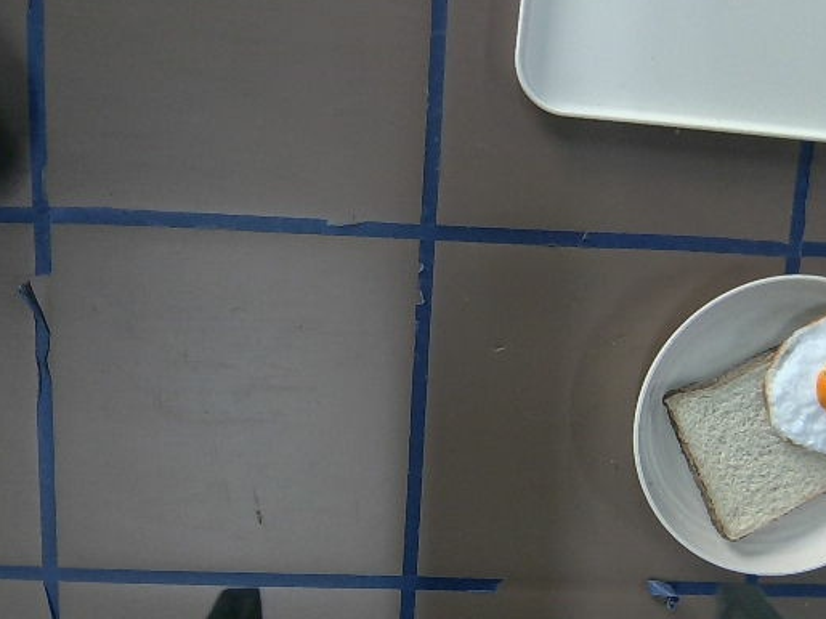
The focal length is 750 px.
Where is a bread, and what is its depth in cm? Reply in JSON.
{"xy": [753, 477], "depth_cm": 48.7}
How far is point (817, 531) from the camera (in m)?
0.496
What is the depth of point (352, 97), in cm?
44.9
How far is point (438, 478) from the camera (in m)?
0.505
